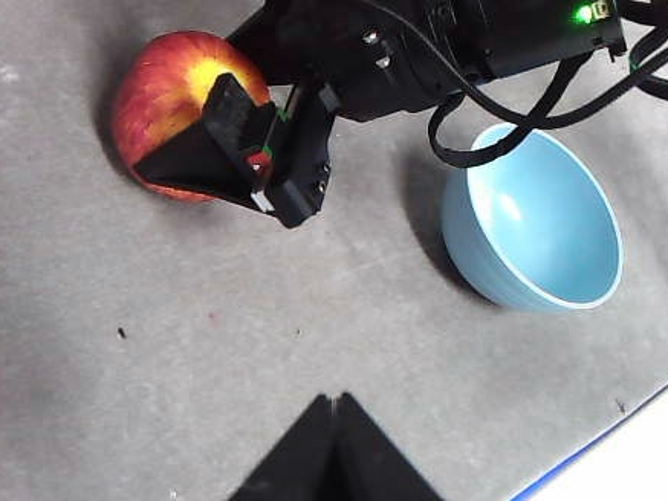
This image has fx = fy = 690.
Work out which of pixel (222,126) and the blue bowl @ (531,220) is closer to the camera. pixel (222,126)
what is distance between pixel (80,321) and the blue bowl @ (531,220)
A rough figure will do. 30 cm
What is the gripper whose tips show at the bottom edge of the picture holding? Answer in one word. Nothing
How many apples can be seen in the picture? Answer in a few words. Just one apple
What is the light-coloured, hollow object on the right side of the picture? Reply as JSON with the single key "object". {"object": "bowl"}
